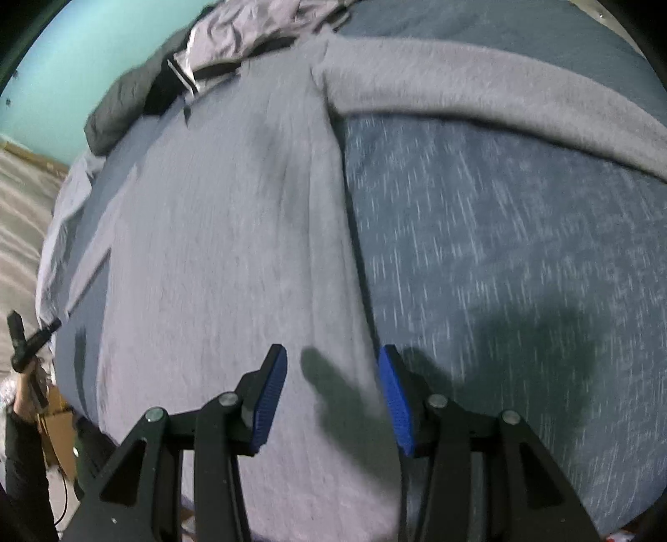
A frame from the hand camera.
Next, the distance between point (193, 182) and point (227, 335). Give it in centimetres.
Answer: 19
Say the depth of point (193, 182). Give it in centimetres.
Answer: 25
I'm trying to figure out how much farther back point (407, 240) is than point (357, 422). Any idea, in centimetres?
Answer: 3
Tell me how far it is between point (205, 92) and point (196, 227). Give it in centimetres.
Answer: 42
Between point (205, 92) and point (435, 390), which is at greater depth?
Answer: point (205, 92)
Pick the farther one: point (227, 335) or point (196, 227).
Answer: point (196, 227)
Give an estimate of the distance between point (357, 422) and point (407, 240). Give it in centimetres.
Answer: 11
